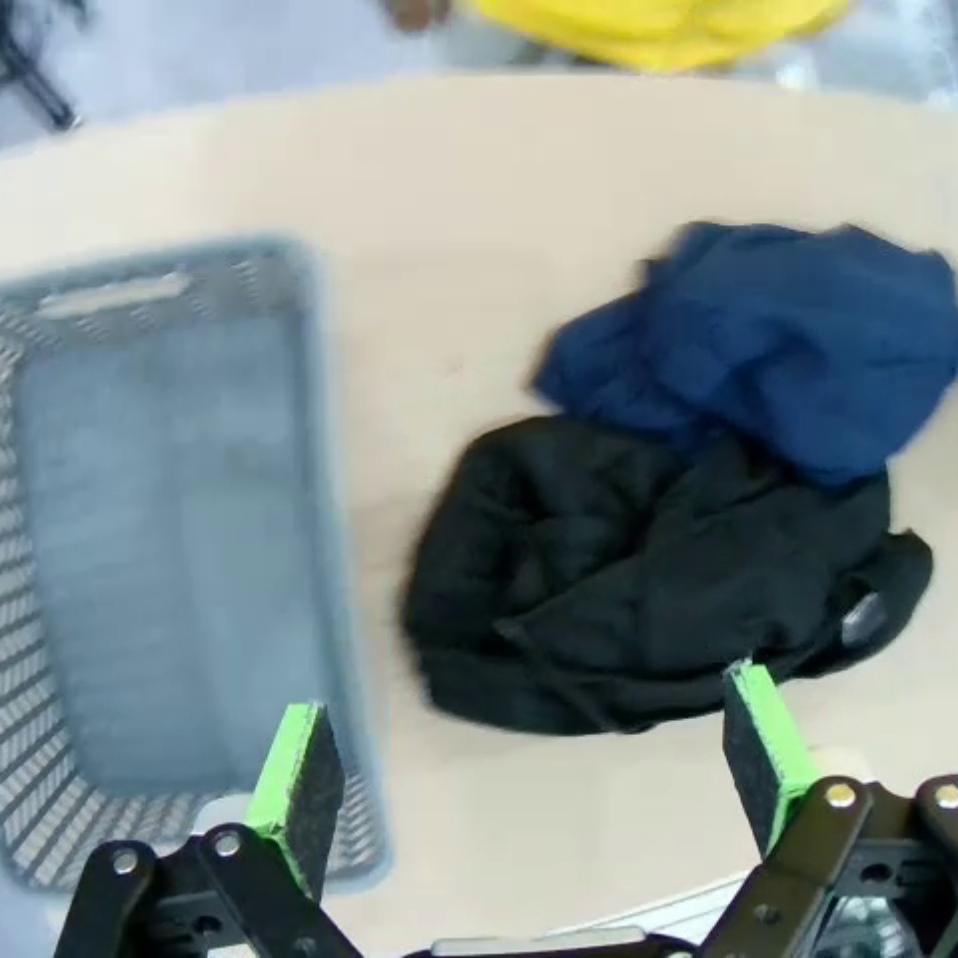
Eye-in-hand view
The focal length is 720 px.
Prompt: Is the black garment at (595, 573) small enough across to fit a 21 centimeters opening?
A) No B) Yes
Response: B

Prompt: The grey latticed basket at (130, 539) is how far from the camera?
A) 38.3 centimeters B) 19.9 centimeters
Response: A

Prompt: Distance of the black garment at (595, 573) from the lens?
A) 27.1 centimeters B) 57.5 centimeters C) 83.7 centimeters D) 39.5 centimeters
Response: D

